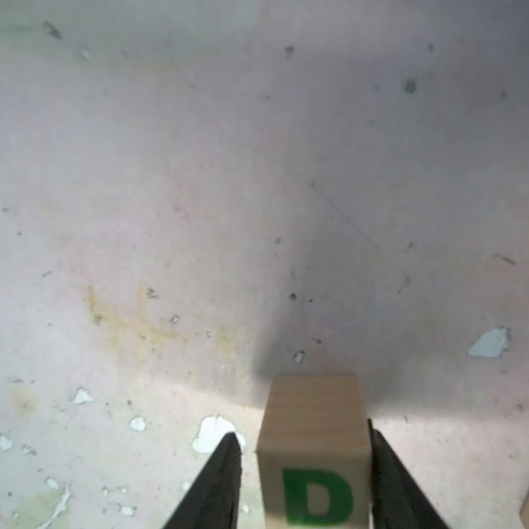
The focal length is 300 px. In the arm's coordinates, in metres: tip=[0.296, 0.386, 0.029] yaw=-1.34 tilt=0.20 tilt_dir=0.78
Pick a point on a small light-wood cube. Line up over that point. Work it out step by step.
Small light-wood cube: at (312, 448)
Where the gripper would land: (295, 441)
Error right in the image ~ 0.006 m
Error up in the image ~ 0.016 m, ignoring height (the point only appears below the landing spot because of the viewpoint)
Image right, in the arm's axes = (cos(yaw), sin(yaw)) = (cos(-1.34), sin(-1.34)) = (0.229, -0.973)
Image up, in the arm's axes = (-sin(yaw), cos(yaw)) = (0.973, 0.229)
Move = error right * image right + error up * image up = 0.006 * (0.229, -0.973) + 0.016 * (0.973, 0.229) = (0.017, -0.002) m
New position = tip + move = (0.296, 0.386) + (0.017, -0.002) = (0.313, 0.384) m
Length of the move = sqrt(0.017**2 + (-0.002)**2) = 0.017 m
Already lined up (within 0.02 m)? 0.017 < 0.02, so yes
